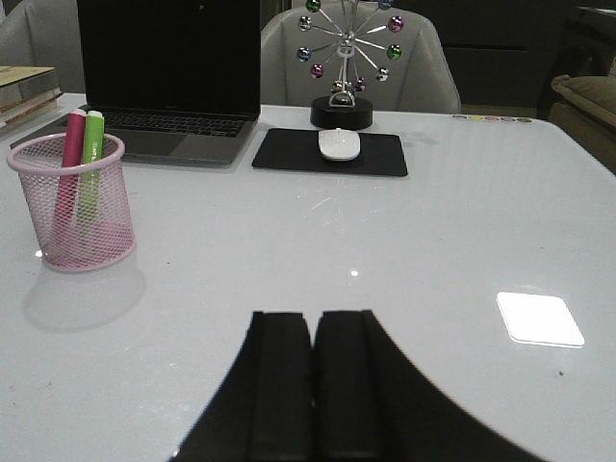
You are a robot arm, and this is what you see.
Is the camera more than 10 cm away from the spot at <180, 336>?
yes
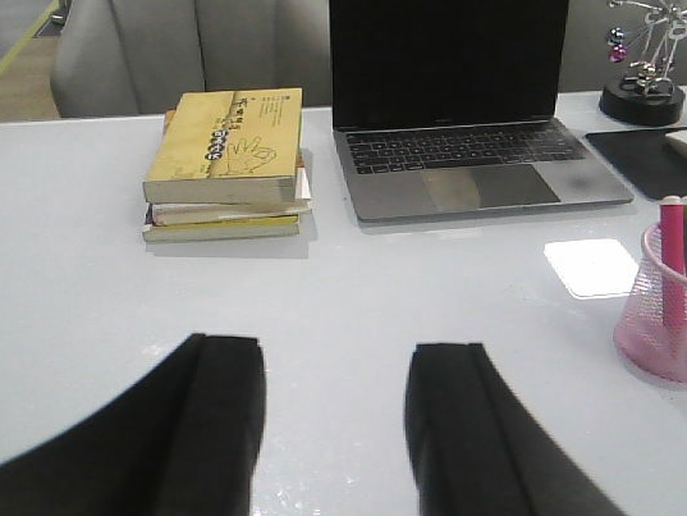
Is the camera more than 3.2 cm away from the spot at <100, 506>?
yes
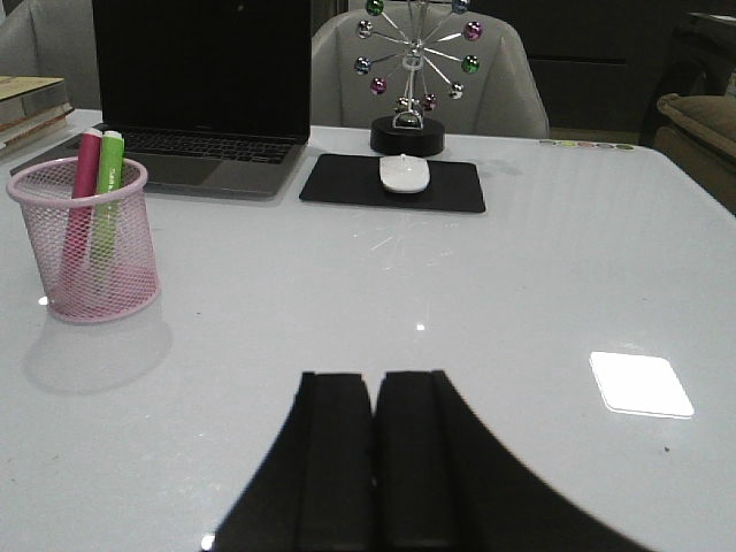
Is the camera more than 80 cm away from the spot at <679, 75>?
yes
